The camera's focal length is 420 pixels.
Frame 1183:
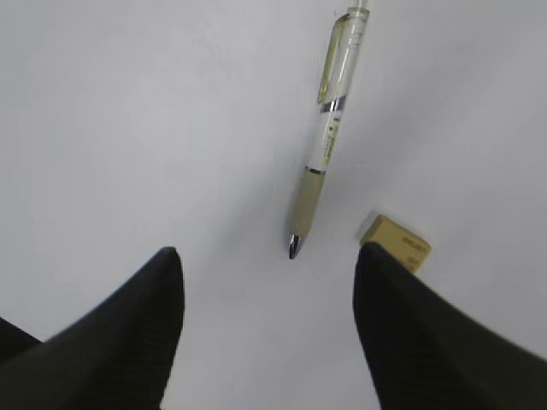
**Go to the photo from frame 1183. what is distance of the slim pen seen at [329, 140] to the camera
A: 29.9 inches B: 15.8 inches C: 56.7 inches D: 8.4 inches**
D

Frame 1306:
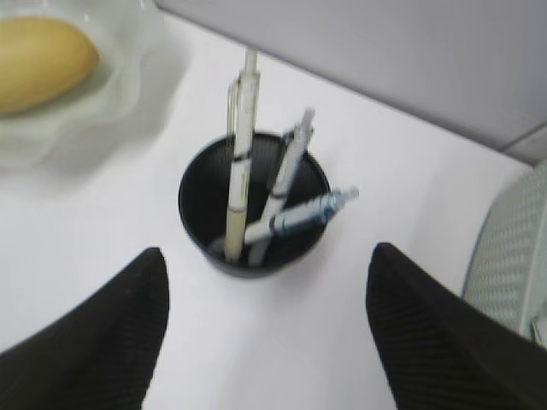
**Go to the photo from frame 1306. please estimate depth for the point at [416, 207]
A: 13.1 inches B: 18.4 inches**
A

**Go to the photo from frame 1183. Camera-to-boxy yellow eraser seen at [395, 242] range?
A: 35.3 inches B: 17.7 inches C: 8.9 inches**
C

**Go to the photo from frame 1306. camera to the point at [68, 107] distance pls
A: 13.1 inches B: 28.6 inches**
A

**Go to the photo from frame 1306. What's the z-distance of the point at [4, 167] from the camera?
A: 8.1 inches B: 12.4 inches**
B

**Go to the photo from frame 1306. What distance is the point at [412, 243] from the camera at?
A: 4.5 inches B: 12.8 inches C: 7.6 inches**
B

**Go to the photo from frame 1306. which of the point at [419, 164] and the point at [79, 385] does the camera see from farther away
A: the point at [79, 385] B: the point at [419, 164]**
B

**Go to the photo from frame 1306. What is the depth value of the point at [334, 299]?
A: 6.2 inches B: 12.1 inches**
B

